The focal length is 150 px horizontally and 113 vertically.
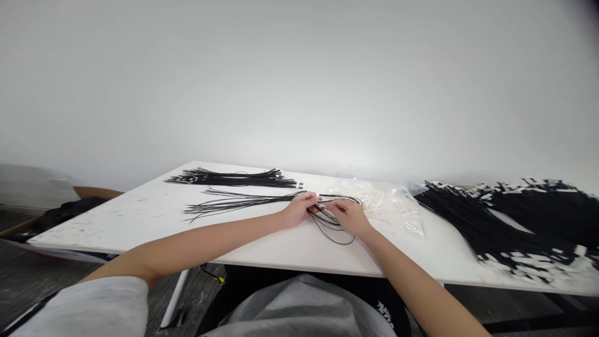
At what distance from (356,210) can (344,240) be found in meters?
0.093

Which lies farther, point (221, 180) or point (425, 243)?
point (221, 180)

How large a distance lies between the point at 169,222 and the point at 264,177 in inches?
11.02

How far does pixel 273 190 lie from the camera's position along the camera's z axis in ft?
1.520

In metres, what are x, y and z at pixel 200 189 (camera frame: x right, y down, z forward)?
(-0.311, 0.088, 0.436)

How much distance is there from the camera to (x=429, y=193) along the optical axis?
0.536 meters

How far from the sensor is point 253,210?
35.4cm

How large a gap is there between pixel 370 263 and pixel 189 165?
2.268ft

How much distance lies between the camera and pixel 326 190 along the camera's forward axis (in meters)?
0.488

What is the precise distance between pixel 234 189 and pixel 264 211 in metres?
0.173

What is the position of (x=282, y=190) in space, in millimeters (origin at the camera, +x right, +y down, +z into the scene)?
(-71, 99, 467)

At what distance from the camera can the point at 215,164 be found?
1.918 feet

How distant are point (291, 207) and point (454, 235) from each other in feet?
1.491

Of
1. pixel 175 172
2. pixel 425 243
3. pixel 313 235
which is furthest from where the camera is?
pixel 175 172

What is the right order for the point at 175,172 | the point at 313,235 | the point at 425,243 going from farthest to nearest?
the point at 175,172 → the point at 425,243 → the point at 313,235

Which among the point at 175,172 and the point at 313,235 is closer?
the point at 313,235

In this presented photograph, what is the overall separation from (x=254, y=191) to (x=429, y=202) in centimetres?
57.8

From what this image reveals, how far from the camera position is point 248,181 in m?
0.496

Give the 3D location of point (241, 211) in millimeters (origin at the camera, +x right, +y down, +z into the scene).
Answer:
(-152, 142, 354)

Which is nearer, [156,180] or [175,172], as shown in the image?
[156,180]

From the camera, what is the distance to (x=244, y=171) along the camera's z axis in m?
0.559

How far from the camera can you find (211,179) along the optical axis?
483 mm

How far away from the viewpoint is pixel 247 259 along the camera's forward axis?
26.8 cm
